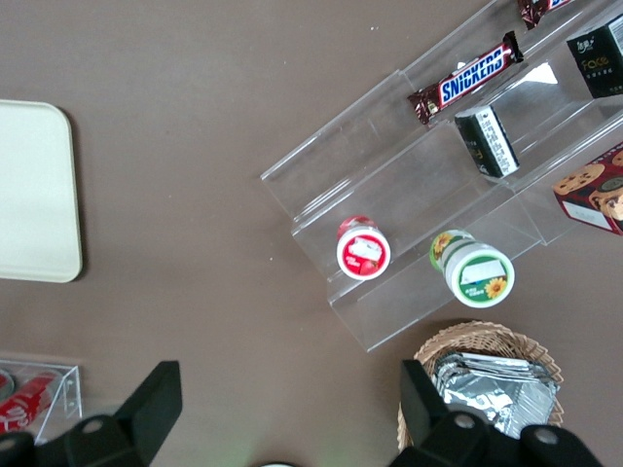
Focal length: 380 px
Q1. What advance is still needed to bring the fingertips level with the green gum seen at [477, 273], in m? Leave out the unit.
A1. 0.167

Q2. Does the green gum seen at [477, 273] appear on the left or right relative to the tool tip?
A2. right

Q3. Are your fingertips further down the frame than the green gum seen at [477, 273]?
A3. yes

